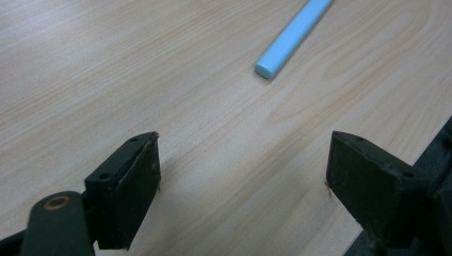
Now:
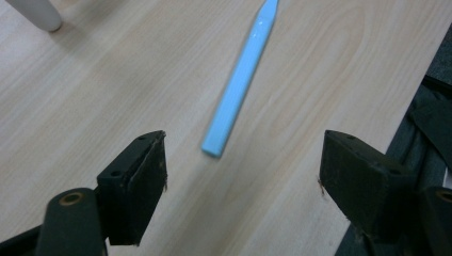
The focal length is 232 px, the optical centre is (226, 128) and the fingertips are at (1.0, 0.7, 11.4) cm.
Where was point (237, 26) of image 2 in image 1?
out of view
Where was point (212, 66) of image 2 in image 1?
[277, 9]
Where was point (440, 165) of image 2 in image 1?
out of view
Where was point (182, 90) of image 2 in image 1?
[245, 19]
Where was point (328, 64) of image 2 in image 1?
[391, 34]
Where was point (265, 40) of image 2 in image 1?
[331, 1]
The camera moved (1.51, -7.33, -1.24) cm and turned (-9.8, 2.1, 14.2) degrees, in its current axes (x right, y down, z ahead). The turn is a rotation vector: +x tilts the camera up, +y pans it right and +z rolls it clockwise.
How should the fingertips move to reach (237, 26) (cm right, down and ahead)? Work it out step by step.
In image 1: out of view, so can't triangulate
Depth ≈ 16.7 cm
Right of the camera = (x - centre x) * depth / focal length = (237 - 226) * 16.7 / 232 = 0.8 cm
Down from the camera = (y - centre y) * depth / focal length = (26 - 128) * 16.7 / 232 = -7.3 cm
From the fingertips = (right, down, depth) - fingertips = (0.8, -7.3, 16.7) - (1.0, 0.7, 11.4) = (-0.2, -8.0, 5.3) cm
Is that point where the fingertips would close? no
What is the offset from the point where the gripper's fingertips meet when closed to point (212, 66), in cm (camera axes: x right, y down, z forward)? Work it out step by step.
In image 1: (277, 9)
Lens distortion: small
Corrected for the turn = (277, 9) rotated by (9.8, -2.1, -14.2) degrees = (234, -55)
Shift in y = -55 - 66 = -121 px
Pixels from centre = -55 - 128 = -183 px
Depth = (focal length * move down - pixels from centre * move ahead) / shift = (232 * (-7.33) - (-183) * (-1.24)) / (-121) = (-1700.56 - 226.92) / (-121) = -1927.48 / (-121) = 15.9 cm
Right of the camera = (x - centre x) * depth / focal length = (212 - 226) * 15.9 / 232 = -1.0 cm
Down from the camera = (y - centre y) * depth / focal length = (66 - 128) * 15.9 / 232 = -4.2 cm
From the fingertips = (right, down, depth) - fingertips = (-1.0, -4.2, 15.9) - (1.0, 0.7, 11.4) = (-2.0, -4.9, 4.5) cm
Is that point where the fingertips would close? no
